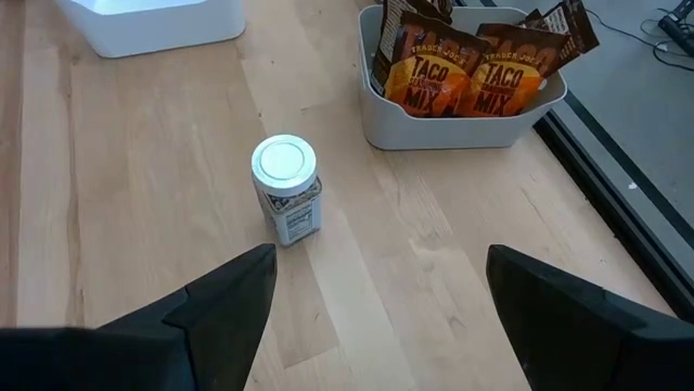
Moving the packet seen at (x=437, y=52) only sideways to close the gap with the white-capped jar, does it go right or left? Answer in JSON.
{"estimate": "left"}
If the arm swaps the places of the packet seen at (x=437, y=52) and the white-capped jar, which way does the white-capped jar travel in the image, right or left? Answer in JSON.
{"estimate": "right"}
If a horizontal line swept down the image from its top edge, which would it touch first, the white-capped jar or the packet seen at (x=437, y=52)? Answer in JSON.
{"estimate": "the packet"}
